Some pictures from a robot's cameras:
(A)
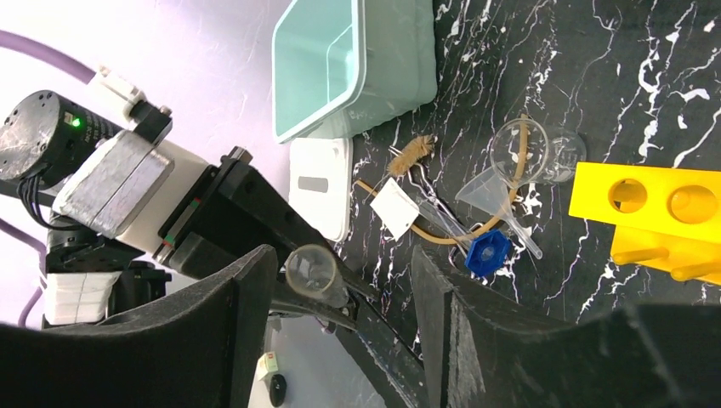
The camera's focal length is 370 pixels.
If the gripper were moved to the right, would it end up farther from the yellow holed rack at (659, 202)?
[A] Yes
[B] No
[B] No
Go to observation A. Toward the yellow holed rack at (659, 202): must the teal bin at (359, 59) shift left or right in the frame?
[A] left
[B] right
[B] right
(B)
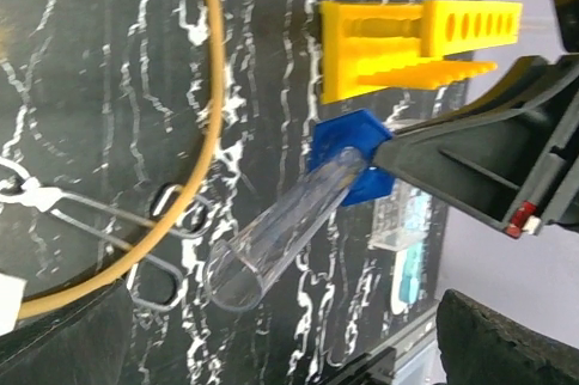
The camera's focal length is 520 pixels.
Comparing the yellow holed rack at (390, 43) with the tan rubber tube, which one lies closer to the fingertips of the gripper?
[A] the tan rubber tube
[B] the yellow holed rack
[A] the tan rubber tube
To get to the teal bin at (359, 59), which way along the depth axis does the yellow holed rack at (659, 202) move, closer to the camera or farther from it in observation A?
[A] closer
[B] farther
[B] farther
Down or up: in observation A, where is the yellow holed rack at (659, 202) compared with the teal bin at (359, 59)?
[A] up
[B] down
[B] down
